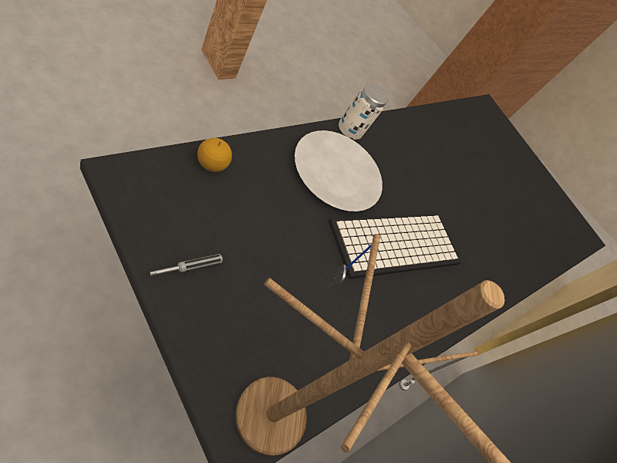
Tell me how far into the scene the keyboard located at 396,245 sits, measured from the camera. Use centimeters. Round it. Spell it out.
Answer:
One hundred one centimetres.
How far is the jar located at 363,111 from where the picture was taken (centimeters)? Round it. Spell it out.
Answer:
One hundred seven centimetres.
Report the point-to-point distance between the screwdriver located at 193,264 and the jar located at 363,111. Use centimeters. Round it. Spell it out.
Answer:
Fifty-three centimetres.
How far off is the plate located at 338,170 from whoever took this picture (centimeters)? Round it. Spell it out.
Answer:
One hundred six centimetres.
